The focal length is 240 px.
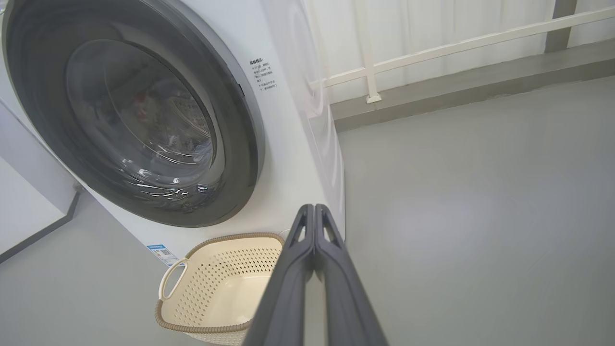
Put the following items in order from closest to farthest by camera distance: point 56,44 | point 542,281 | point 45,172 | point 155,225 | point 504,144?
point 56,44, point 542,281, point 155,225, point 504,144, point 45,172

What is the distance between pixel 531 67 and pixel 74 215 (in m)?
2.547

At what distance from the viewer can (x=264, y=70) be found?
0.354 metres

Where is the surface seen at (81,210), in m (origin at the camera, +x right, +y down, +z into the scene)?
(-1.411, 0.242, 1.430)

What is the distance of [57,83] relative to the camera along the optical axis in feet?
1.316

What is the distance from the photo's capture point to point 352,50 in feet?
3.415

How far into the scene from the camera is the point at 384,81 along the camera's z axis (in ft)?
3.783

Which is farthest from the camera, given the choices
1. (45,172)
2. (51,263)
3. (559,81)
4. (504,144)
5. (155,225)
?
(45,172)

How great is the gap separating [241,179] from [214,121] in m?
0.110

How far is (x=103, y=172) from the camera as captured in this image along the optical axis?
19.66 inches

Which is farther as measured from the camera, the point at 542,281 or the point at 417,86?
the point at 417,86

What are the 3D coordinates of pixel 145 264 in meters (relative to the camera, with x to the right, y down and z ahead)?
(-0.558, 0.323, 0.807)

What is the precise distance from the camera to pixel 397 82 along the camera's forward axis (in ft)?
3.776

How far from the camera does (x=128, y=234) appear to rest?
101.1 centimetres

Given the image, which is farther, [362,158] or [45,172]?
[45,172]

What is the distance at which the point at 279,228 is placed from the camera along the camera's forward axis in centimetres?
55.7

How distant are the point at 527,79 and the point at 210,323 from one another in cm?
137.7

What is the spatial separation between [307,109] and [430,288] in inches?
16.85

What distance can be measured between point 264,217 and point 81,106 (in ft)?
1.411

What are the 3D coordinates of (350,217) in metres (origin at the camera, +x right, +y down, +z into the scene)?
(0.133, 0.134, 0.686)

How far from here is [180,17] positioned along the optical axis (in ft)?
0.976

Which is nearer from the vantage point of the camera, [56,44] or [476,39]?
[56,44]

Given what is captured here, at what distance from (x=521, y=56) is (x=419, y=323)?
1.271 meters
